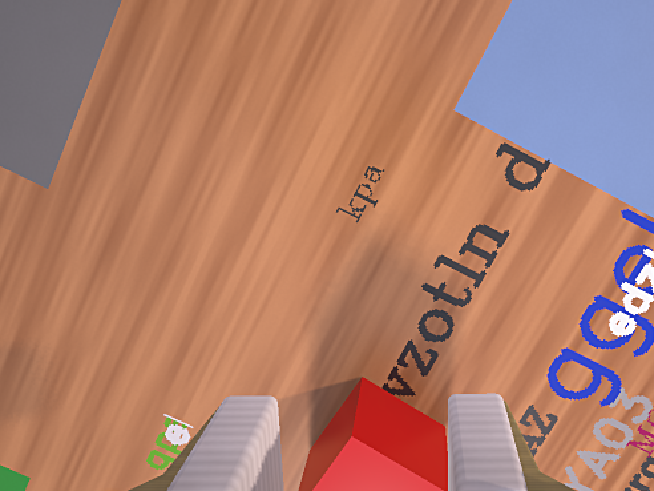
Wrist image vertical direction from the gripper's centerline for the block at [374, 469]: Down
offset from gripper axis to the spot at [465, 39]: Right by 2.2 centimetres / up by 7.3 centimetres
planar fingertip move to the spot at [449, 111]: Right by 1.8 centimetres / up by 5.3 centimetres
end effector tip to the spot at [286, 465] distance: 11.4 centimetres
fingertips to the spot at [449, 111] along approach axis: 8.5 centimetres
